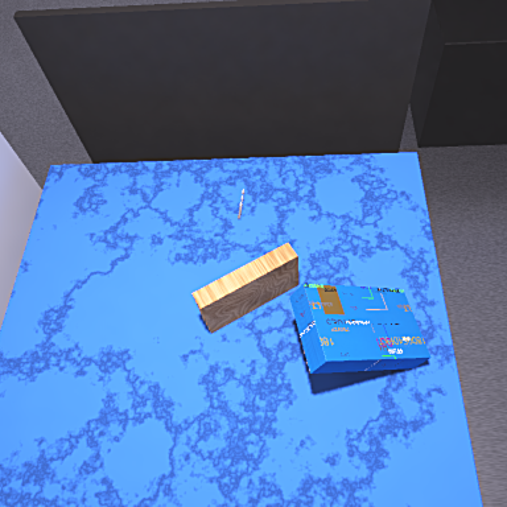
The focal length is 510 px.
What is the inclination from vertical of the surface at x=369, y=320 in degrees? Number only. 59
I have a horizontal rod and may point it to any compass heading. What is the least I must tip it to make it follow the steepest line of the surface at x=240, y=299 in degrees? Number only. 90
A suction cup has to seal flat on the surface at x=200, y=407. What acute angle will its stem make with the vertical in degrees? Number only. 0
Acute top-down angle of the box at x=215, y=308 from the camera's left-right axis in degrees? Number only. 29
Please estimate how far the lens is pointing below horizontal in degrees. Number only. 58
